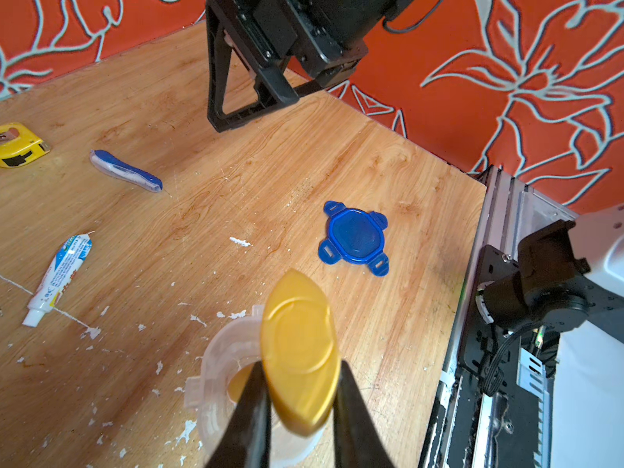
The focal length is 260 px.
Measured from the camera, the spot at pixel (505,370) is 34cm away.
Between the yellow cap at (298,344) and the spot at pixel (337,227), the nearer to the camera turns out to be the yellow cap at (298,344).
The spot at pixel (106,415) is at a depth of 24cm.
The picture puts the spot at pixel (138,157) at a depth of 38cm.
The camera depth at the spot at pixel (0,88) is 38cm.
The actual distance between the spot at pixel (505,370) and the spot at pixel (305,246) is close to 29cm.
